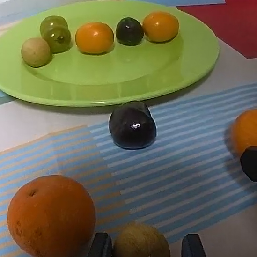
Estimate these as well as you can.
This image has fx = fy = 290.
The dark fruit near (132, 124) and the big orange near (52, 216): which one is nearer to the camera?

the big orange

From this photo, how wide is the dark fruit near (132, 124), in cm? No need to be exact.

3 cm

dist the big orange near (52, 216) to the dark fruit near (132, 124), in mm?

77 mm

